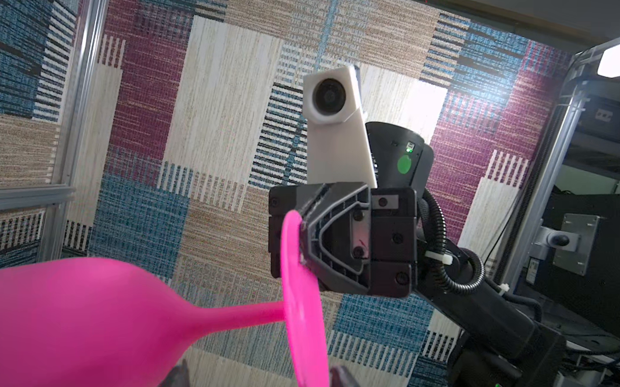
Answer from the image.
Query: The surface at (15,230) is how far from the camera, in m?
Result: 0.528 metres
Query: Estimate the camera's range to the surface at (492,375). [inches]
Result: 16.3 inches
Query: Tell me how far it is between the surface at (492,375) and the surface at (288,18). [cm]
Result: 66.7 centimetres
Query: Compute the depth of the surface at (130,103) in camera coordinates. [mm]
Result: 631 millimetres
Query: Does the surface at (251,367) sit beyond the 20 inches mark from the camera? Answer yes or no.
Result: yes
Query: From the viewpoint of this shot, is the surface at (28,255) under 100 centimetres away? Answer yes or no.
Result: yes
